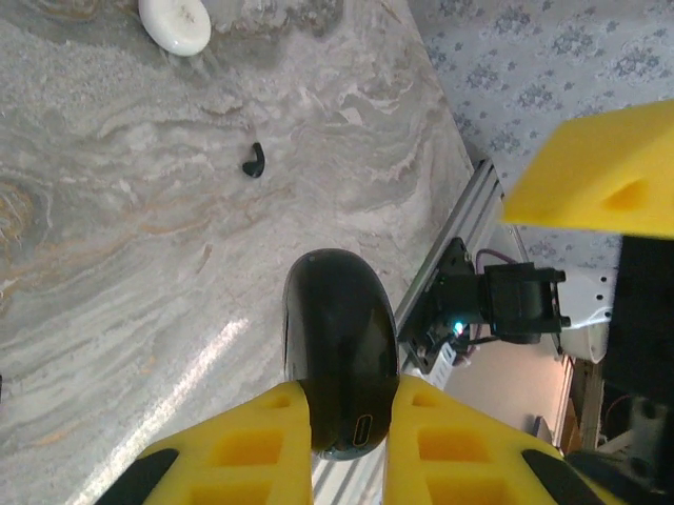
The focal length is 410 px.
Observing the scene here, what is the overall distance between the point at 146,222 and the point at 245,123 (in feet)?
0.40

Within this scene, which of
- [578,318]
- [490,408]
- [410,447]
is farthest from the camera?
[490,408]

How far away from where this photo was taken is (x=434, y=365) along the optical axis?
0.52m

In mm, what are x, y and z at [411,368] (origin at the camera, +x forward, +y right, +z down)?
(485, 81, 136)

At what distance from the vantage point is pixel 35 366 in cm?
22.1

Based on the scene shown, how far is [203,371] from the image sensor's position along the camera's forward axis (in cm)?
29.3

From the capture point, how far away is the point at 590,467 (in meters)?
0.14

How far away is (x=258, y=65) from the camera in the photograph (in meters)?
0.36

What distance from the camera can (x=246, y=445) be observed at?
68 mm

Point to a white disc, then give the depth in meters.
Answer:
[176, 21], 0.280 meters

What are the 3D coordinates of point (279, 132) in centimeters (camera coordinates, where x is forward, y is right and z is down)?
(36.7, -5.6, -10.8)

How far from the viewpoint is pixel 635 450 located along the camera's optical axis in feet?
0.46

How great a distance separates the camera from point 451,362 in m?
0.56

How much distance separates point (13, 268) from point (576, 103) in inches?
27.22

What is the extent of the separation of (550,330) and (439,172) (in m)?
0.26

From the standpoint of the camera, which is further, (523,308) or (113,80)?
(523,308)

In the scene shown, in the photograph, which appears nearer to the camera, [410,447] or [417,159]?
[410,447]

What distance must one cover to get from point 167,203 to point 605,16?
58.8cm
